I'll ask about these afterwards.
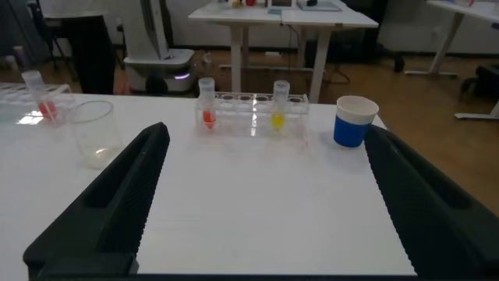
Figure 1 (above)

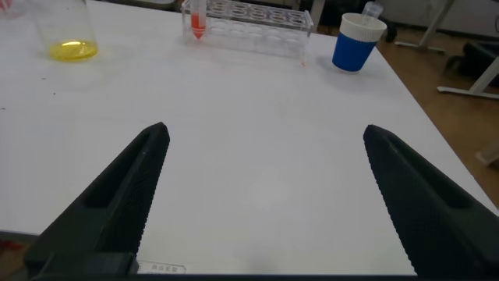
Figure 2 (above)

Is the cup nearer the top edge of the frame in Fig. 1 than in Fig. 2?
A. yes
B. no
B
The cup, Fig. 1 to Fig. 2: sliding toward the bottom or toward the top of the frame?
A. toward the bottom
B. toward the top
B
